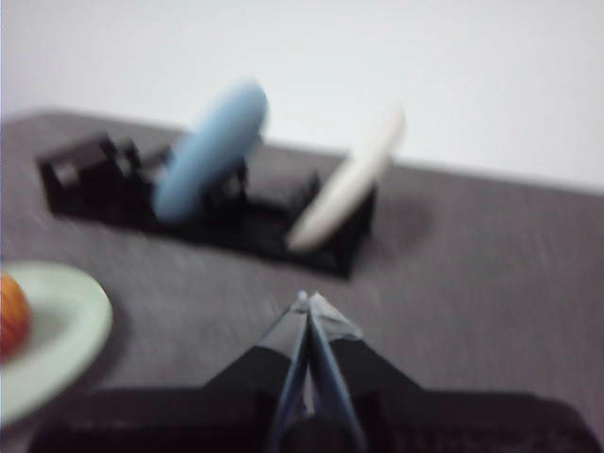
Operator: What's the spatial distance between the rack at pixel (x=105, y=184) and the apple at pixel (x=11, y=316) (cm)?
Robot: Approximately 26.3 centimetres.
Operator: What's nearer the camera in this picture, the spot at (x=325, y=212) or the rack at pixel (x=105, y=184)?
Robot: The spot at (x=325, y=212).
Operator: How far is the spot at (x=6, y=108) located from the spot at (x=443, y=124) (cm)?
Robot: Approximately 100.9 centimetres.
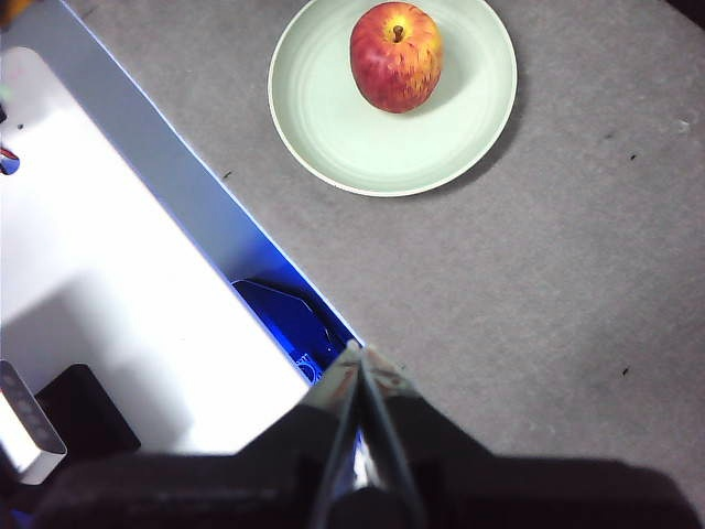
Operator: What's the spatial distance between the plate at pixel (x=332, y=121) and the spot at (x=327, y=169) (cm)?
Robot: Approximately 4.7 centimetres.
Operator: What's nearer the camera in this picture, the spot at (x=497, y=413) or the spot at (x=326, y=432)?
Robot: The spot at (x=326, y=432).
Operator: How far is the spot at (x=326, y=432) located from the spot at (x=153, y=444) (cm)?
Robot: Approximately 35.0 centimetres.
